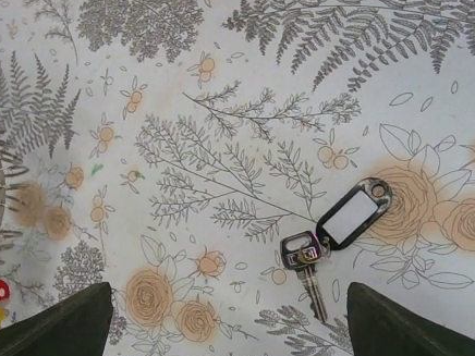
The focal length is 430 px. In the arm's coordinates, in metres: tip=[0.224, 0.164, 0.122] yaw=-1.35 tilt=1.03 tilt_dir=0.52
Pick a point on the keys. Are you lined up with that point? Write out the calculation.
Keys: at (306, 271)
Spot straight below the gripper: (313, 286)
Error right in the picture ≈ -0.004 m
Error up in the picture ≈ 0.008 m
Picture right, in the arm's axes = (cos(yaw), sin(yaw)) = (cos(-1.35), sin(-1.35)) = (0.219, -0.976)
Picture up, in the arm's axes = (-sin(yaw), cos(yaw)) = (0.976, 0.219)
Move = error right × picture right + error up × picture up = -0.004 × (0.219, -0.976) + 0.008 × (0.976, 0.219) = (0.007, 0.006) m
New position = tip + move = (0.224, 0.164) + (0.007, 0.006) = (0.231, 0.170) m
Length of the move = √(0.007² + 0.006²) = 0.009 m
Lined up (within 0.02 m)? 0.009 < 0.02, so yes
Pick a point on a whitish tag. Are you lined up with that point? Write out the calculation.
Whitish tag: at (351, 217)
Spot straight below the gripper: (313, 286)
Error right in the picture ≈ 0.023 m
Error up in the picture ≈ 0.039 m
Picture right, in the arm's axes = (cos(yaw), sin(yaw)) = (cos(-1.35), sin(-1.35)) = (0.219, -0.976)
Picture up, in the arm's axes = (-sin(yaw), cos(yaw)) = (0.976, 0.219)
Move = error right × picture right + error up × picture up = 0.023 × (0.219, -0.976) + 0.039 × (0.976, 0.219) = (0.043, -0.014) m
New position = tip + move = (0.224, 0.164) + (0.043, -0.014) = (0.267, 0.150) m
Length of the move = √(0.043² + (-0.014)²) = 0.045 m
Lined up (within 0.02 m)? 0.045 ≥ 0.02, so no
